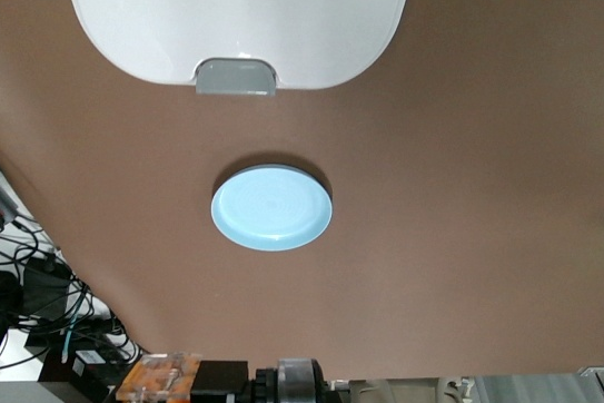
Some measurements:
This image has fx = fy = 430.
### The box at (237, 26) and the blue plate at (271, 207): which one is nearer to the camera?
Pretty sure it's the box.

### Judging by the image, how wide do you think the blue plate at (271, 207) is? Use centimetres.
My estimate is 18.6 centimetres.

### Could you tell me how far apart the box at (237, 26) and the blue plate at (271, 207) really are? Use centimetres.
Somewhere around 38.0 centimetres.

